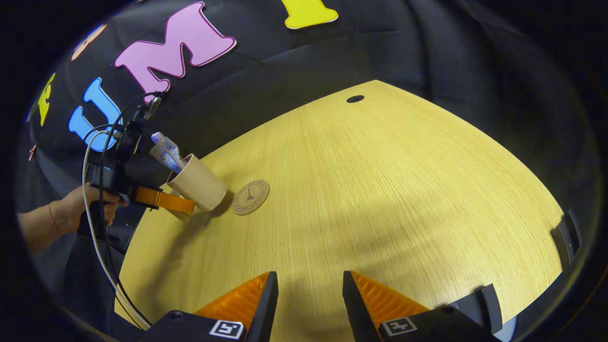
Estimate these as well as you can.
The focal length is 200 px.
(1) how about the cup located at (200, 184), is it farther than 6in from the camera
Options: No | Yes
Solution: Yes
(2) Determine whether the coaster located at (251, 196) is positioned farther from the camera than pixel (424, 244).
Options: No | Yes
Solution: Yes
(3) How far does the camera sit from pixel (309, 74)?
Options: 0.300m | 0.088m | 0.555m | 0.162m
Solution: 0.555m
